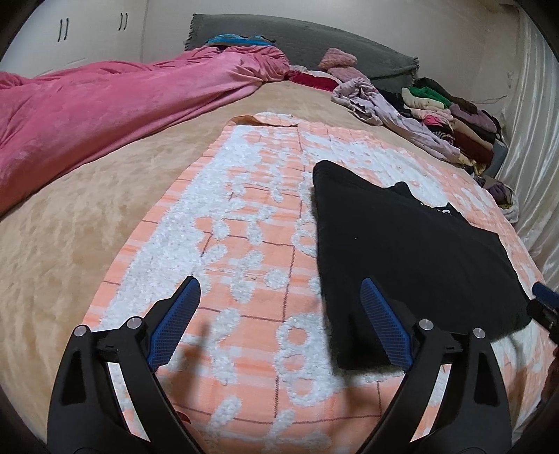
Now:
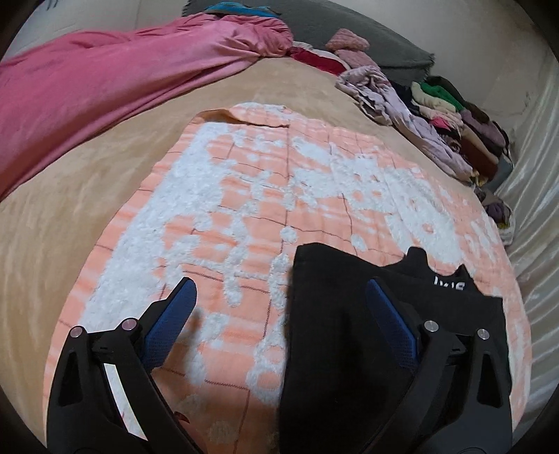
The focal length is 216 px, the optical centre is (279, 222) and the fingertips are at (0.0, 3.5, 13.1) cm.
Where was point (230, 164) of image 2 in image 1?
[261, 145]
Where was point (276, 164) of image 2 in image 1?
[292, 145]
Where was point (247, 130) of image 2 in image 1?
[268, 128]
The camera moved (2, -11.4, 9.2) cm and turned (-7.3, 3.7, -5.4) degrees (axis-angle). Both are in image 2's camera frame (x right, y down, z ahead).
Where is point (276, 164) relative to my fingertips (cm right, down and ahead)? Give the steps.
In image 1: (292, 145)
Lens distortion: too large to triangulate
Depth by eye ≈ 26.9 cm
Right of the camera ≈ -0.4 cm
Down from the camera ≈ -7.4 cm
From the fingertips = (right, down, depth) − fingertips = (-0.4, -7.4, 26.9) − (0.0, 3.5, 13.1) = (-0.4, -10.9, 13.8) cm
Between the fingers? no
